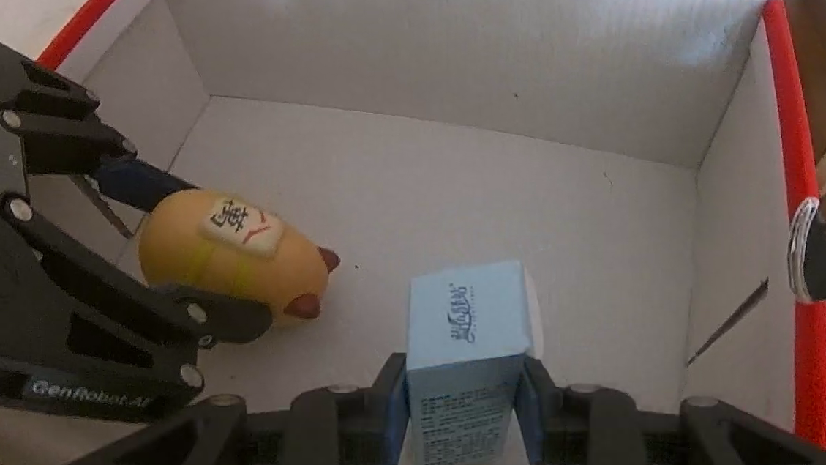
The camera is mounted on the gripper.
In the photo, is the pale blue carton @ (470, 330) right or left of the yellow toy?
right
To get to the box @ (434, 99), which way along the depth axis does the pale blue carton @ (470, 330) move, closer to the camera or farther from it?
farther
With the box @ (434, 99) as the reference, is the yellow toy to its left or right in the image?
left
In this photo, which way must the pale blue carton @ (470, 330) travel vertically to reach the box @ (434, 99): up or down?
up
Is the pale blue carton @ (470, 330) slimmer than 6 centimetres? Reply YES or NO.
YES
